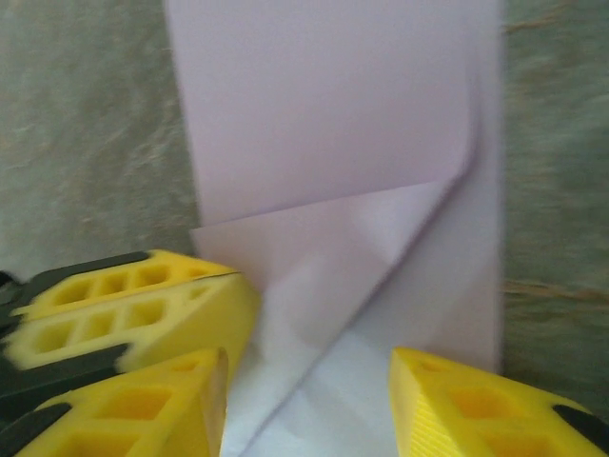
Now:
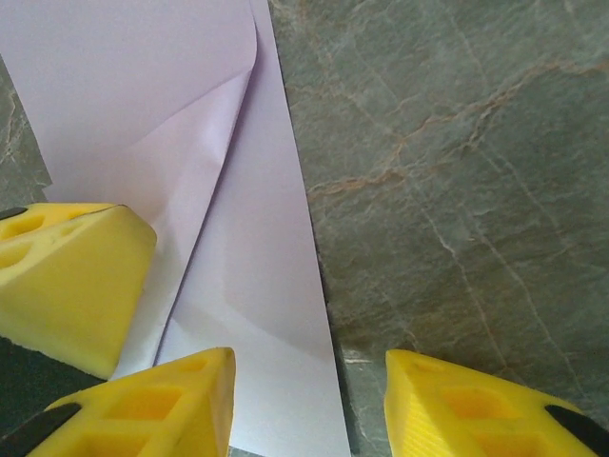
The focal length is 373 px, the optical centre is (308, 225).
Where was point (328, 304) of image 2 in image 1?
hidden
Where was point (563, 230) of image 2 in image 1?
out of view
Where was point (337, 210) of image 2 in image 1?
[510, 312]
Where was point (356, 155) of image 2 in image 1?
[552, 261]
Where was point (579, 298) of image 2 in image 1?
out of view
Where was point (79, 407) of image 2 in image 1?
on the gripper
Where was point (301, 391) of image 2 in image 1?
out of view
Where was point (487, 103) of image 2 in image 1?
out of view
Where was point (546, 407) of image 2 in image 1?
on the gripper
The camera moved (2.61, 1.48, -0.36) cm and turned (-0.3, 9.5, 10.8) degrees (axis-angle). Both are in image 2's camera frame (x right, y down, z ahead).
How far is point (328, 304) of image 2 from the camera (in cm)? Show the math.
Match in image 1: hidden, so can't triangulate
Depth ≈ 9.7 cm
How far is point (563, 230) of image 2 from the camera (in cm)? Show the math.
Match in image 1: out of view, so can't triangulate
Depth ≈ 7.0 cm
